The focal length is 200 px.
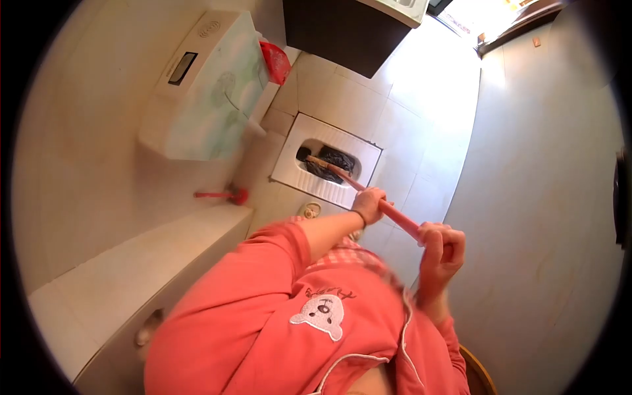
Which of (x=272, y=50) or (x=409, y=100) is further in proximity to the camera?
(x=409, y=100)

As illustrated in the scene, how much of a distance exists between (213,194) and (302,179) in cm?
56.9

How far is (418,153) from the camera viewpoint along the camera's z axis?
51.89 inches

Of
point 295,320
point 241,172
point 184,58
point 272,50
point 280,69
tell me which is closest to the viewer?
point 295,320

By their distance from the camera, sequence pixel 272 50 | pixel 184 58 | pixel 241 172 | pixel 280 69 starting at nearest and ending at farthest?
pixel 184 58 → pixel 272 50 → pixel 280 69 → pixel 241 172

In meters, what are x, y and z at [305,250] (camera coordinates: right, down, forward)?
(-0.024, 0.082, 0.313)

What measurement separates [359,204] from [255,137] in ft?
3.020

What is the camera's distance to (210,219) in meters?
0.716

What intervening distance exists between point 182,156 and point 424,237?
0.491m

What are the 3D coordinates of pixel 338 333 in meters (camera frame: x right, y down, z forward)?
(0.016, 0.118, 0.150)

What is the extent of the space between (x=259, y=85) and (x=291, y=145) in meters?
0.651

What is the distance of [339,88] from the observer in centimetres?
124.5

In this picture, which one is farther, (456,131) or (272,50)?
(456,131)

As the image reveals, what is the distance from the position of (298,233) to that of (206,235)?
18.78 inches

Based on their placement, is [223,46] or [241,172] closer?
[223,46]

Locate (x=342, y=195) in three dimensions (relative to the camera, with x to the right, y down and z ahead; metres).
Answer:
(0.141, -0.025, 1.318)

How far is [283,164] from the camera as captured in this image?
1.262 m

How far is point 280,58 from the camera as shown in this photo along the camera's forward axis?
579mm

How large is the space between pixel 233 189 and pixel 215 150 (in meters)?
0.600

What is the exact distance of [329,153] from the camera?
1.339 meters

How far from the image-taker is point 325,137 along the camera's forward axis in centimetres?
126.8

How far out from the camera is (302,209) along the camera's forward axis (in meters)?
1.294

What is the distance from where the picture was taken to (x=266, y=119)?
1213 mm
